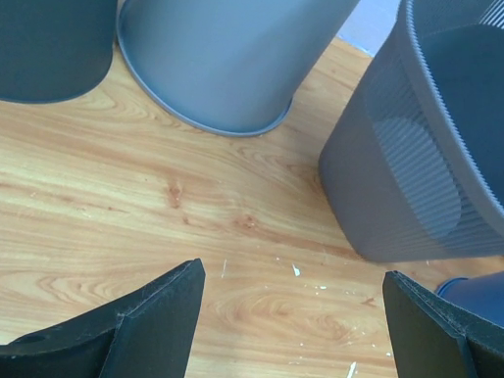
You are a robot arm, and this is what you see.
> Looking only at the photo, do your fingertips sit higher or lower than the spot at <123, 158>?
lower
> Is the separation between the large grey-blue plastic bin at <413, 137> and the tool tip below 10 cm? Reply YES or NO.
NO
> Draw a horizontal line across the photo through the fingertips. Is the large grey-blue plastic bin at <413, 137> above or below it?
above
